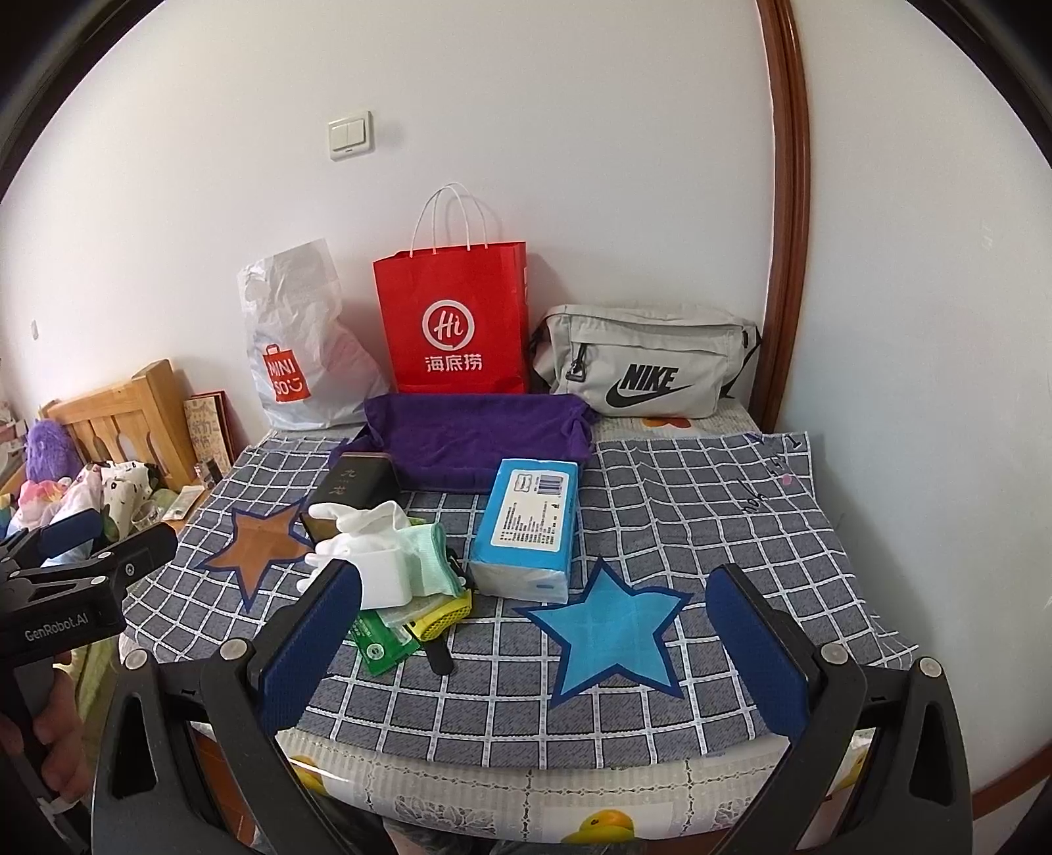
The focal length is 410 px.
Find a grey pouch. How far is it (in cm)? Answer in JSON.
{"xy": [648, 362], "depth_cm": 61.8}
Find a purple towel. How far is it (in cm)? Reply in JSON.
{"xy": [474, 438], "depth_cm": 61.7}
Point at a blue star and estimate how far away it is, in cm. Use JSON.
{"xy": [609, 635], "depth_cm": 33.9}
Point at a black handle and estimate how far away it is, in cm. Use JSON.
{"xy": [439, 658], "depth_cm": 32.1}
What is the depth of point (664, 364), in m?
0.617
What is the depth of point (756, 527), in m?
0.435
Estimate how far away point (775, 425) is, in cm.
76.5
